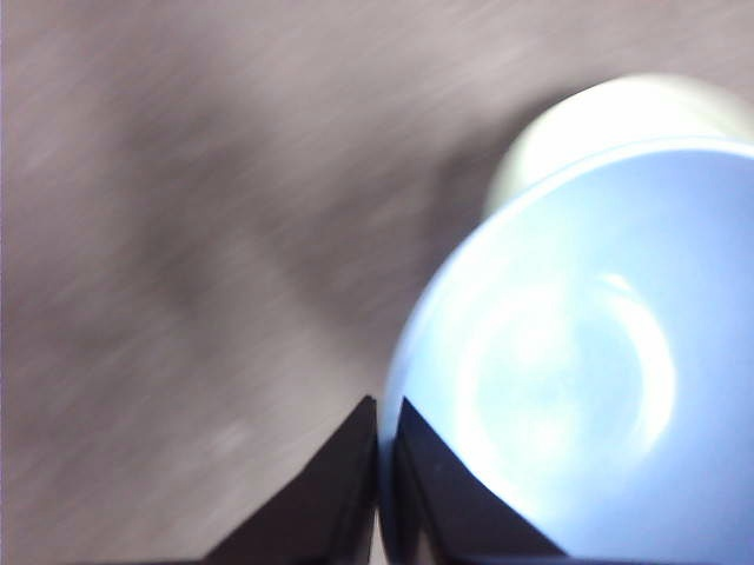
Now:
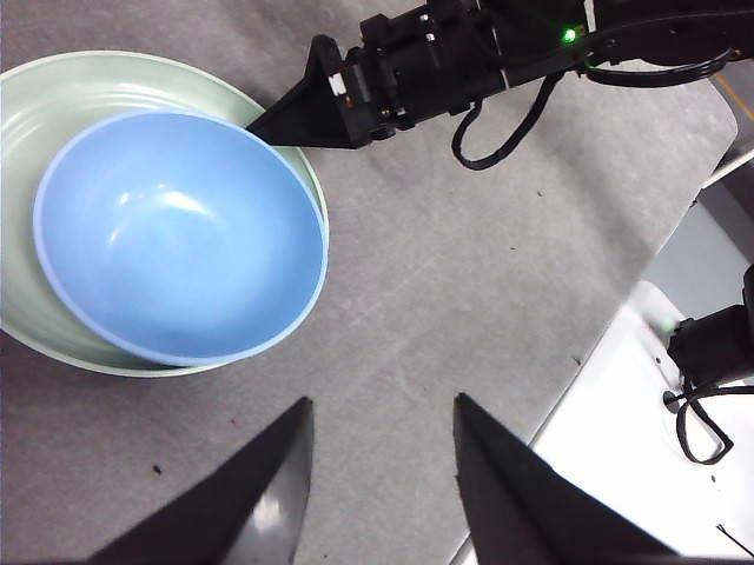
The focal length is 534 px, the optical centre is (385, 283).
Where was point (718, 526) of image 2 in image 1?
out of view
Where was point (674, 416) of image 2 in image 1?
out of view
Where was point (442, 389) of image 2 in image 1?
out of view
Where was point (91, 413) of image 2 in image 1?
out of view
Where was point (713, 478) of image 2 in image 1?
out of view
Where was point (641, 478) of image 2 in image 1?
out of view
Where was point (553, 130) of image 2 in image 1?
out of view
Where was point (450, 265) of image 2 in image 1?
out of view
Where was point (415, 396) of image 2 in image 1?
out of view
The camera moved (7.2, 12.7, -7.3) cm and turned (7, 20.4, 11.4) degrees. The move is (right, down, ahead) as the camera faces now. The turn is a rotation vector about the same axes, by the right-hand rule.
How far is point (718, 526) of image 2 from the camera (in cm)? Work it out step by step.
In image 1: out of view, so can't triangulate
Depth by eye ≈ 44.2 cm
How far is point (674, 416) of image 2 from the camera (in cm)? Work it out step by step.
In image 1: out of view, so can't triangulate
Depth by eye ≈ 46.9 cm
